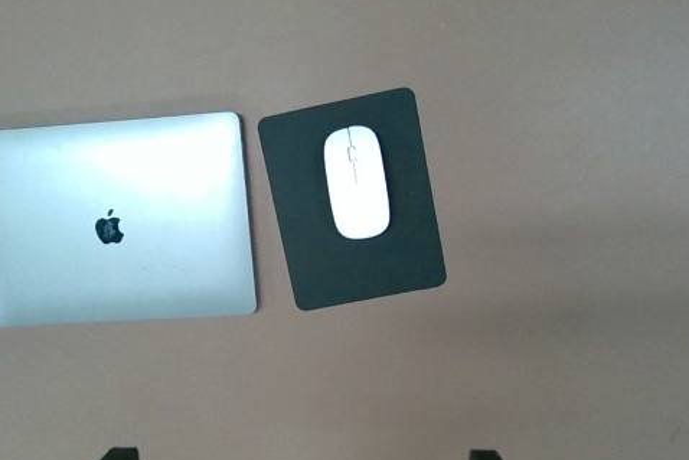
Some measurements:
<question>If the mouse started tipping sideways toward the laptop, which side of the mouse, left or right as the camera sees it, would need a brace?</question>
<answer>left</answer>
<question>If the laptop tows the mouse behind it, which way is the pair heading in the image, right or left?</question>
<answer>left</answer>
